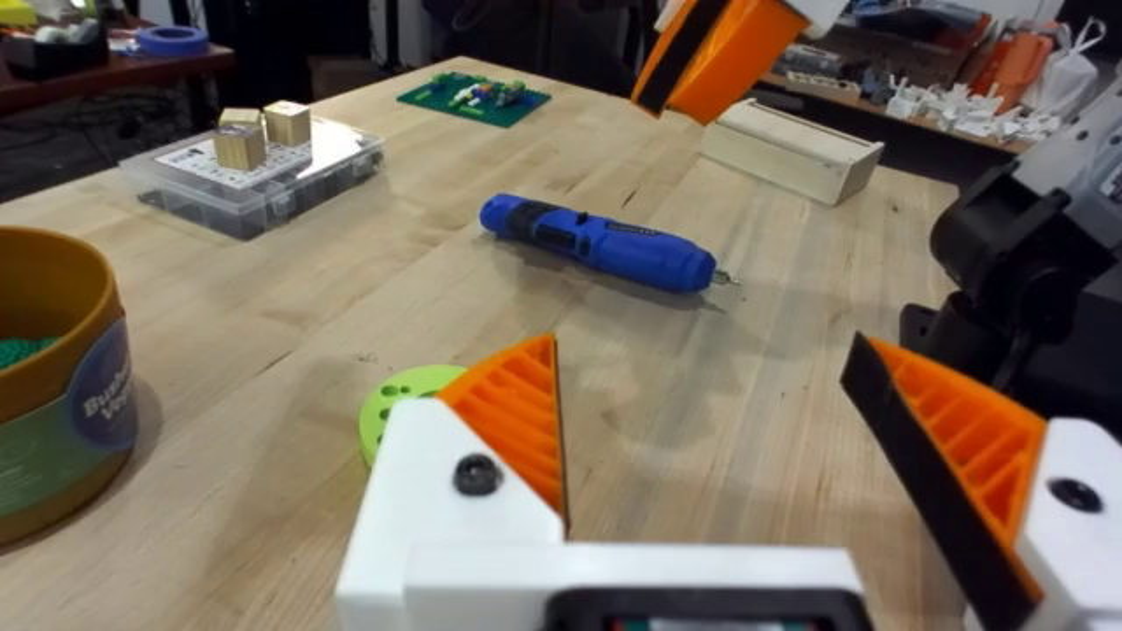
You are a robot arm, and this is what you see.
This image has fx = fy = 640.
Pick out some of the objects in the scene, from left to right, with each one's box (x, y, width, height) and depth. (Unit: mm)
- brown round container: [0, 226, 131, 317]; 336 mm
- clear plastic organizer box: [119, 117, 265, 123]; 524 mm
- blue tape roll: [135, 26, 74, 30]; 1222 mm
- small wooden cube: [212, 124, 54, 48]; 527 mm
- small wooden cube: [219, 109, 42, 17]; 542 mm
- small wooden cube: [265, 102, 45, 43]; 579 mm
- green plastic disc: [359, 365, 107, 101]; 381 mm
- blue electric screwdriver: [480, 193, 256, 100]; 517 mm
- wooden box: [701, 100, 183, 105]; 710 mm
- white plastic bag: [1022, 18, 84, 101]; 1702 mm

